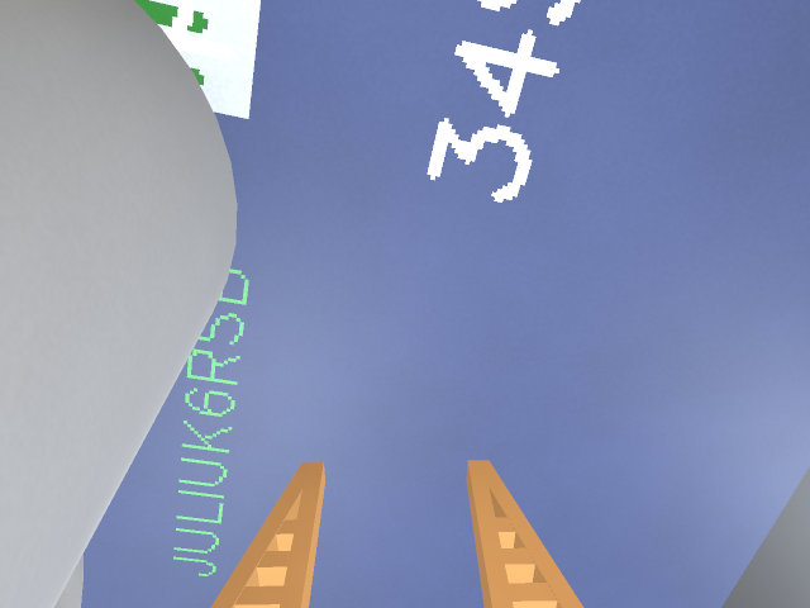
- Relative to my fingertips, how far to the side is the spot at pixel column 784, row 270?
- 0.08 m right
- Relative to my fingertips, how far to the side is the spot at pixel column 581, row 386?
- 0.04 m right
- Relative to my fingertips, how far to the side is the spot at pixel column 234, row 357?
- 0.03 m left
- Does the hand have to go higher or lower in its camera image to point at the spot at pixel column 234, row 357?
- up
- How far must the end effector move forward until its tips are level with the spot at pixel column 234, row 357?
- 0.02 m
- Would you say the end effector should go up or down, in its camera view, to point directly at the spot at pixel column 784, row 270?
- up
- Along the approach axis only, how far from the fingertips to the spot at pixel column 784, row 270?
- 0.03 m
